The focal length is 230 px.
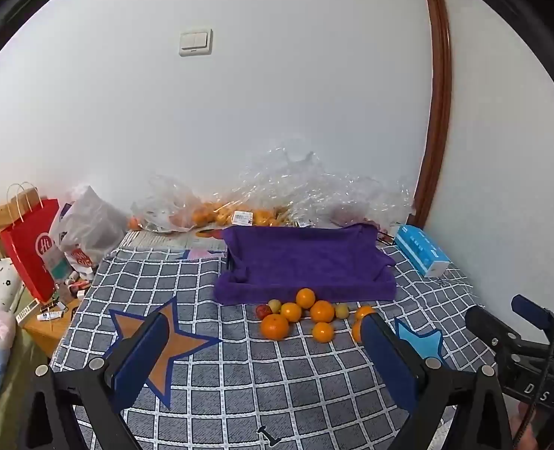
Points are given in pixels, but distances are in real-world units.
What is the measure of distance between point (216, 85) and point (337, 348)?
64.9 cm

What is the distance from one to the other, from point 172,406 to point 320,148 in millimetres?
680

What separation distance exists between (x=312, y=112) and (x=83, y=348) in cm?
73.6

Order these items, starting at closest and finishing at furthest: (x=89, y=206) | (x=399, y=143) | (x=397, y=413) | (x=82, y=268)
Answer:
(x=397, y=413) → (x=89, y=206) → (x=82, y=268) → (x=399, y=143)

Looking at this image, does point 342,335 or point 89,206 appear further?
point 89,206

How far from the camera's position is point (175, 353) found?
0.849 ft

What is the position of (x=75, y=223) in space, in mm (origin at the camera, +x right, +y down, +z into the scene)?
(-534, -20, 437)

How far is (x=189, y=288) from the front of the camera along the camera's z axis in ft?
1.25

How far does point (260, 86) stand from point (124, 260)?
547 mm

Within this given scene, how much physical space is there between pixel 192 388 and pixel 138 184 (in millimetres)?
590

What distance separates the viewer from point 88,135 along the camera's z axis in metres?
0.48

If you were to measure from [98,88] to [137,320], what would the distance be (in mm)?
650

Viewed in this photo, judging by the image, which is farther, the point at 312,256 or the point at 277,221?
the point at 277,221

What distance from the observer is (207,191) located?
2.117 ft

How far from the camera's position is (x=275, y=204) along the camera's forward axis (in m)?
0.62

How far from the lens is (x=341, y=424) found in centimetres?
19.2

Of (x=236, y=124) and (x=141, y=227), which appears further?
(x=236, y=124)

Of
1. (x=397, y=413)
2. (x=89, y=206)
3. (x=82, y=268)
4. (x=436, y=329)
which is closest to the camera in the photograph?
(x=397, y=413)

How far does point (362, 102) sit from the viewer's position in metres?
0.59

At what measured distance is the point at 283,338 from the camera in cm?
31.2

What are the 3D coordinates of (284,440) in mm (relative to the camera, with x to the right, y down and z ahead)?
(13, 239, 172)

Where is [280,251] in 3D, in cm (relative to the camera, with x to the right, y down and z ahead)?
(0.8, 5.9, 51.6)

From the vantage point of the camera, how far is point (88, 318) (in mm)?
263
